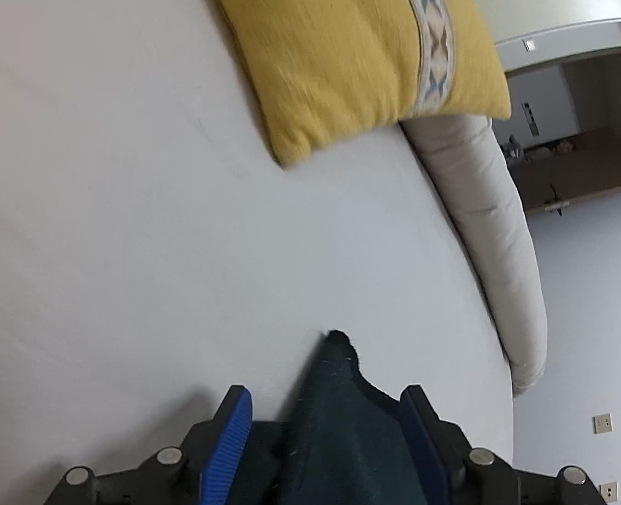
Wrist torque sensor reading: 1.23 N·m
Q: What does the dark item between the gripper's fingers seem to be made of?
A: Soft fabric
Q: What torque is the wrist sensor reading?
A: The wrist torque sensor reads 1.23 N·m.
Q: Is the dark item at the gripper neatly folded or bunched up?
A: Bunched up
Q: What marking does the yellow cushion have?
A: It has a pale band with a geometric pattern running across it.
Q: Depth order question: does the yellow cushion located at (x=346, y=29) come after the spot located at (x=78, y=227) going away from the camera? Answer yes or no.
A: yes
